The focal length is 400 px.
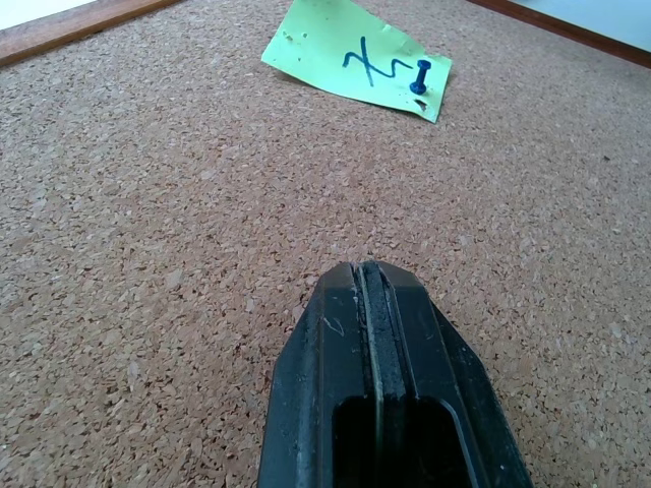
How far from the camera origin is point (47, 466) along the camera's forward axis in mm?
73

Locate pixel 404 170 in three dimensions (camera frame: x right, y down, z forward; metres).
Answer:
(0.028, -0.027, 0.140)

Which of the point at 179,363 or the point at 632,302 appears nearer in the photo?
the point at 179,363

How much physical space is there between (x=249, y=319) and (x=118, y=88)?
10.6cm

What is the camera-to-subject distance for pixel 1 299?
9.1 centimetres

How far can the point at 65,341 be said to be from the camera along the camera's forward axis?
8.8 centimetres

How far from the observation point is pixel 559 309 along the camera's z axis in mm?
113

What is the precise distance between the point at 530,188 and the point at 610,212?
0.098 feet

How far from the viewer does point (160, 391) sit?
0.08 m

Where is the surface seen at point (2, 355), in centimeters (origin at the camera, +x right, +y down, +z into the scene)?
(-6.9, 2.3, 8.4)

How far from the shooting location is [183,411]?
0.271ft

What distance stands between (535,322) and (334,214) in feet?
0.21

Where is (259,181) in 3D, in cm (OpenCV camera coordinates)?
(-2.1, -2.0, 12.6)

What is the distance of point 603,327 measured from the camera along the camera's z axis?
0.11 metres

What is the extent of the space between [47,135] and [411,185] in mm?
118

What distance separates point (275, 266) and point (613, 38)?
27.0 centimetres

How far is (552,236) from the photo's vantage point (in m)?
0.13

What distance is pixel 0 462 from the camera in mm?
73

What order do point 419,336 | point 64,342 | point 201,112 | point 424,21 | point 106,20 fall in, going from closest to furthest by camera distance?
1. point 419,336
2. point 64,342
3. point 201,112
4. point 106,20
5. point 424,21

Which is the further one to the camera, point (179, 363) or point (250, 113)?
point (250, 113)

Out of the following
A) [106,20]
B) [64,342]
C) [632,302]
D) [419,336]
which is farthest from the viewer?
[106,20]

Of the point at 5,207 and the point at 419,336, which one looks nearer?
the point at 419,336

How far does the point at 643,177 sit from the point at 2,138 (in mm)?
230
